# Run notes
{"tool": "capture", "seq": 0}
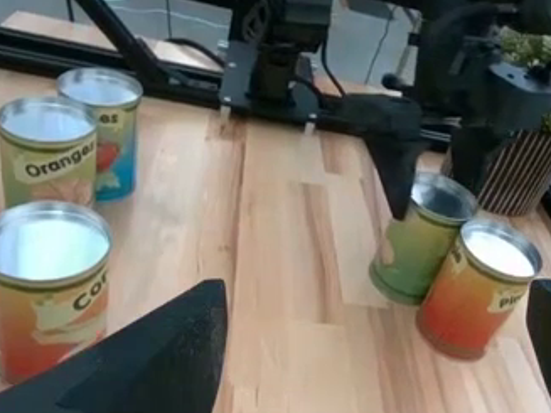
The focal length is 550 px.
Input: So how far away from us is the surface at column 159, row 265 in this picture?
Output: Approximately 45.7 cm
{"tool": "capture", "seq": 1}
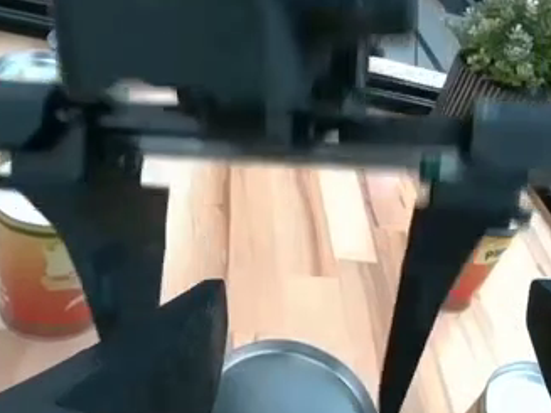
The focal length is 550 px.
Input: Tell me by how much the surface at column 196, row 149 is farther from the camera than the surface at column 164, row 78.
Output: Approximately 6.9 cm
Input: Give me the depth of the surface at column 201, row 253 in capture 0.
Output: Approximately 48.0 cm
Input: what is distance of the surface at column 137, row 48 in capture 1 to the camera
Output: Approximately 10.6 cm
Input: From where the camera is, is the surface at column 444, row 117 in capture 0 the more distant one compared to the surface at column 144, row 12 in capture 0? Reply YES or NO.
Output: NO
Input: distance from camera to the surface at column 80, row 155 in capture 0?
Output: Approximately 41.9 cm
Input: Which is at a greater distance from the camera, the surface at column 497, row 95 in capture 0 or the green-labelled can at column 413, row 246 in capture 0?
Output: The green-labelled can at column 413, row 246 in capture 0
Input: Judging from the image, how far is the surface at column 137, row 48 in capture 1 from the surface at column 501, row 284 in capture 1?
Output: Approximately 48.0 cm
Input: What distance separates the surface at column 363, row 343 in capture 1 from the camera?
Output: Approximately 41.2 cm
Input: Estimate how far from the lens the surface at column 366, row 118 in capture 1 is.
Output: Approximately 16.1 cm
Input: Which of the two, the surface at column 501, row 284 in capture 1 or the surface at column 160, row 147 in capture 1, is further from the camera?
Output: The surface at column 501, row 284 in capture 1
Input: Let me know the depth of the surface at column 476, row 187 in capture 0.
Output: Approximately 46.8 cm
